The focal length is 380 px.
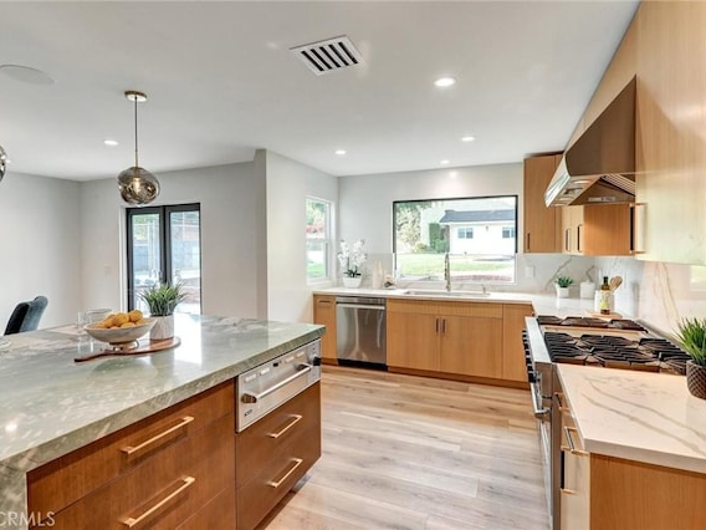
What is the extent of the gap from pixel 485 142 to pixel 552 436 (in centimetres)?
263

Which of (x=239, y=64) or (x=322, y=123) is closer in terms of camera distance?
(x=239, y=64)

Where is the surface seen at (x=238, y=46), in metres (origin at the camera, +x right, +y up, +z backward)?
(-0.56, 1.06, -1.85)

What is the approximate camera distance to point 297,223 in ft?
13.9

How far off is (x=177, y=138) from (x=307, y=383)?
255 cm

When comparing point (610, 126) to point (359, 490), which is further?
point (359, 490)

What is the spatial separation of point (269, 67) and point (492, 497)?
2.66 metres

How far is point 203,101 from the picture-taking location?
253 cm

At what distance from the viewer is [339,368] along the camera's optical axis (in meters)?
4.45

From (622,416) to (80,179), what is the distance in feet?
20.9

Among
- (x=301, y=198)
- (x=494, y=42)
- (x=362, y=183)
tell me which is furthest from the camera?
(x=362, y=183)

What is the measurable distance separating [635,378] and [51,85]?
11.0 ft

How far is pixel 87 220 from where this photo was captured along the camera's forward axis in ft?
17.5

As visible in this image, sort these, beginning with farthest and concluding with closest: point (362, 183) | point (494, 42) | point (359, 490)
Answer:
point (362, 183) → point (359, 490) → point (494, 42)

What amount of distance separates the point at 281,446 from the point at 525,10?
227 cm

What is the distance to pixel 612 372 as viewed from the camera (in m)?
1.57

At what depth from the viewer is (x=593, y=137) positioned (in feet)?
5.21

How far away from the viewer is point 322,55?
1.94m

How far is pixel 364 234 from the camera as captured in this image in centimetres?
509

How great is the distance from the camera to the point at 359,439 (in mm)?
2768

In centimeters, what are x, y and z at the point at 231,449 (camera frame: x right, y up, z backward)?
(-51, -77, -158)

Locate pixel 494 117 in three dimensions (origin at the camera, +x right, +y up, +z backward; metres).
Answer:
(1.05, 1.09, -2.87)

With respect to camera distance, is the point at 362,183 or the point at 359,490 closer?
the point at 359,490
